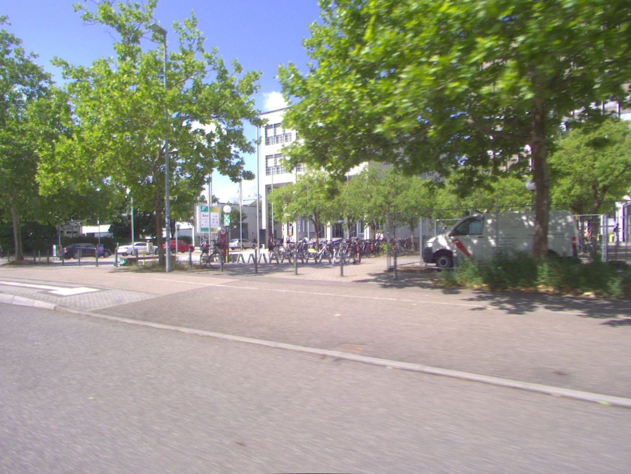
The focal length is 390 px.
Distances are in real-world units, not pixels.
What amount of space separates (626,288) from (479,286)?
106 inches

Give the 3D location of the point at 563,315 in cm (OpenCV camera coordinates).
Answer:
(402, 122, 630)

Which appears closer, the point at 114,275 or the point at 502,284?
the point at 502,284

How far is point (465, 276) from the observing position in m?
9.41

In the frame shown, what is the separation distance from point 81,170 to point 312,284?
31.1ft

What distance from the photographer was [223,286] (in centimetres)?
1039

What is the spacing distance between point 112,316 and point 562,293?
29.5 feet

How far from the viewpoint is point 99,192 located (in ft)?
81.5

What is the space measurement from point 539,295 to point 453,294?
65.3 inches

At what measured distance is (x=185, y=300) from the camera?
8381 millimetres

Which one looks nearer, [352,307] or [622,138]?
[352,307]

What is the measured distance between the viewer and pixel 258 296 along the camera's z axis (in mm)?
8692

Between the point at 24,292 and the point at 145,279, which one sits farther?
the point at 145,279

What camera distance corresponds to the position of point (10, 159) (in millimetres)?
21109

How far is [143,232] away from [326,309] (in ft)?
192

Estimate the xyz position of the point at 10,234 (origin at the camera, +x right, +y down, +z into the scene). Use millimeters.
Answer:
(-34583, -299, 43500)

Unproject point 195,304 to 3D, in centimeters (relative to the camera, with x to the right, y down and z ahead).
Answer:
(-246, 132, 790)

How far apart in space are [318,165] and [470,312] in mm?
6287

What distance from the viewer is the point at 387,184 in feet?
82.5

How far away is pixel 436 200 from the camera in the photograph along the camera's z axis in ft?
105

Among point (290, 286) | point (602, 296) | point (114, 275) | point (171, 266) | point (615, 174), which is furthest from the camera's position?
point (615, 174)

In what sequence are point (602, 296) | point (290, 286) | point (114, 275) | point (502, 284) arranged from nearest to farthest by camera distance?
point (602, 296), point (502, 284), point (290, 286), point (114, 275)

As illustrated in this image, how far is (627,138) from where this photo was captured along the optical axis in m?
18.0
